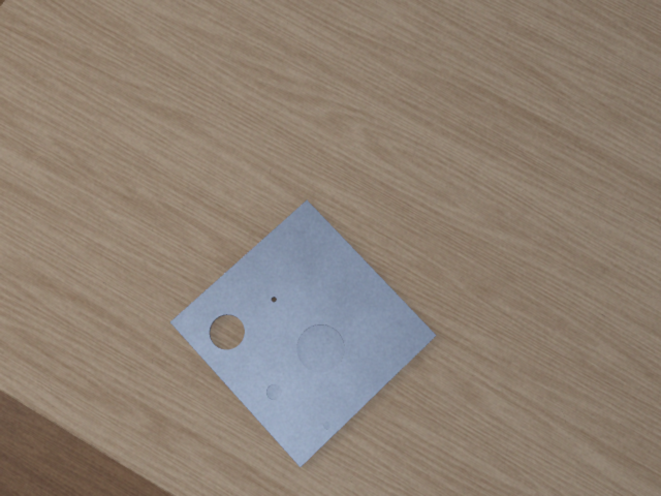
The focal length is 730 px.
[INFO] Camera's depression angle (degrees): 79°
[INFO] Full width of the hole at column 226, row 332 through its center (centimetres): 4 centimeters
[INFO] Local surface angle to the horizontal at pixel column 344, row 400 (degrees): 0°
